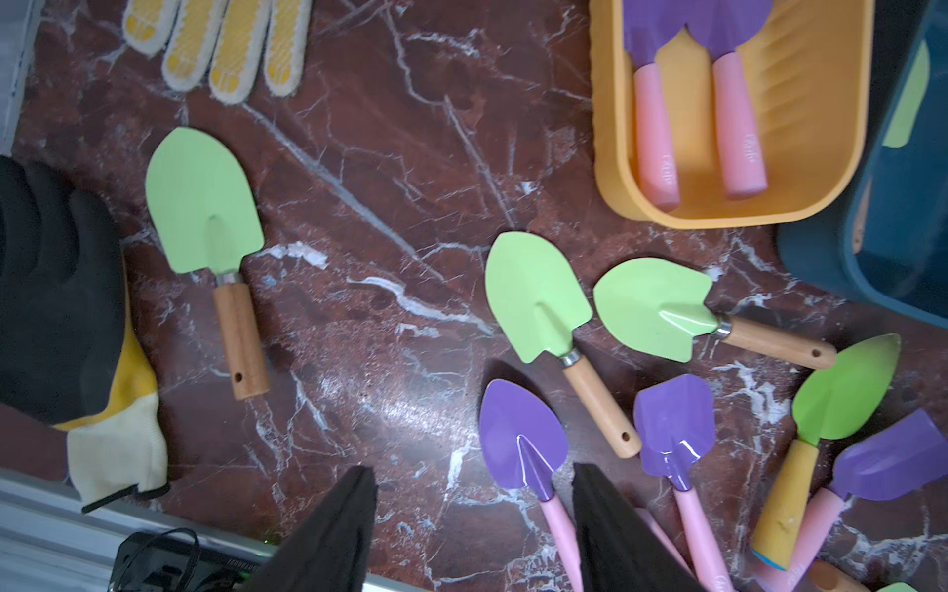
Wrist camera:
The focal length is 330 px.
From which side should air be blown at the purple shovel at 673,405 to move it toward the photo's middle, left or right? Right.
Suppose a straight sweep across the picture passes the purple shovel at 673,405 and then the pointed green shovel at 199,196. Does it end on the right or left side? Left.
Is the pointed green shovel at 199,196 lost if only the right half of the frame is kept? Yes.
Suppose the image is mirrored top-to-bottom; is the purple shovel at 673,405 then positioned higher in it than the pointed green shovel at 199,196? Yes.
